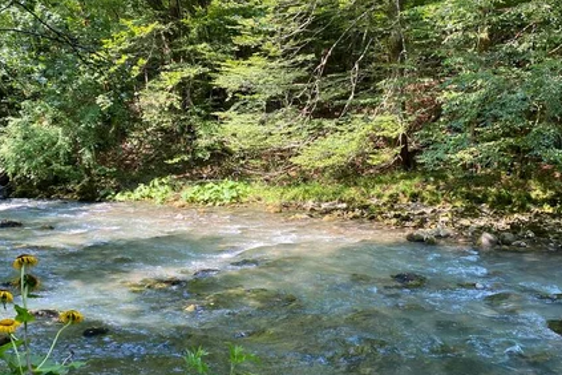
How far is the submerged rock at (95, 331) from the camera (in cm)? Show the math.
Opposite edges: (82, 333), (109, 329)
Real size ≈ 31.8 cm
Apparent size = sqrt((109 - 82)^2 + (333 - 329)^2) = 27 px
Focal length ≈ 480 px
Distance = focal length * real size / apparent size = 480 * 31.8 / 27 = 565.3 cm
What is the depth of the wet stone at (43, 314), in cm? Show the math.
Opposite edges: (32, 314), (59, 314)
Real size ≈ 34.3 cm
Apparent size = 59 - 32 = 27 px
Distance = focal length * real size / apparent size = 480 * 34.3 / 27 = 609.8 cm
